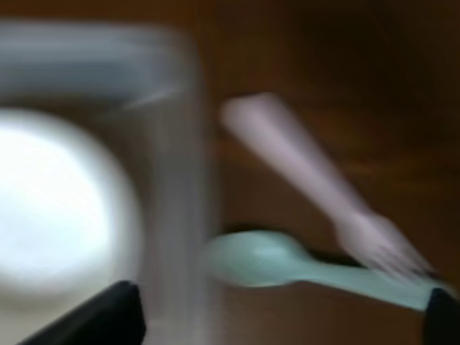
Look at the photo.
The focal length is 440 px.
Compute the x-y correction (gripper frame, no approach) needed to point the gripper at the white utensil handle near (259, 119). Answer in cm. left 1.3 centimetres, down 2.1 centimetres
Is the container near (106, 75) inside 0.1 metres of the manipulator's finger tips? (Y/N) N
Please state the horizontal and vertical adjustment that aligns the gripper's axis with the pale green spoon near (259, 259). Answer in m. left 0.012 metres, down 0.096 metres
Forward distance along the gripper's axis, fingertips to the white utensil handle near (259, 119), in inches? 7.6 inches
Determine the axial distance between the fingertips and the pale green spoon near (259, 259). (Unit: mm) 149 millimetres
